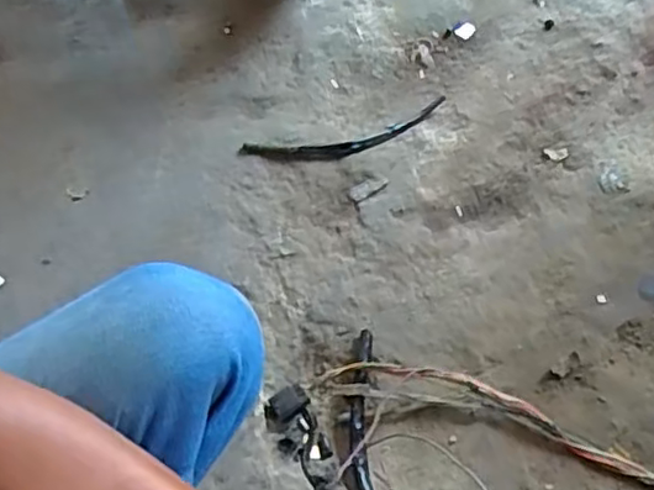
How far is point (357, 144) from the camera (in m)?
0.939
